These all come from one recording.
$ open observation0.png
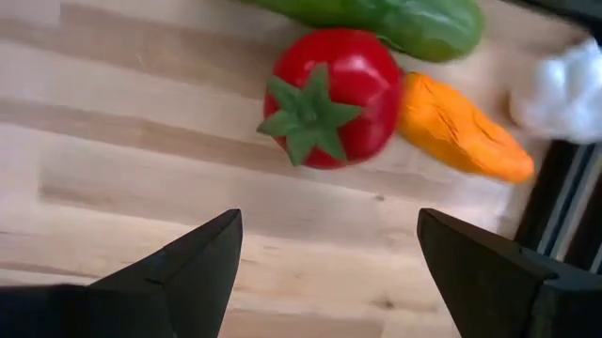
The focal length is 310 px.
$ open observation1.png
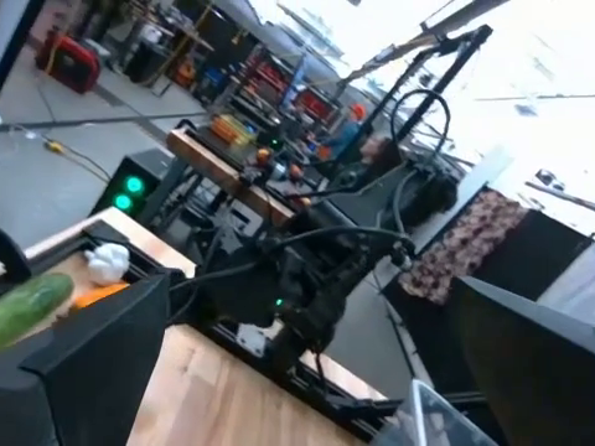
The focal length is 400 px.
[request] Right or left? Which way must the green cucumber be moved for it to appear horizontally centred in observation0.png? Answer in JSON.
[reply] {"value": "left"}
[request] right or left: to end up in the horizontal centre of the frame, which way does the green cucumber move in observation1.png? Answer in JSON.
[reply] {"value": "right"}
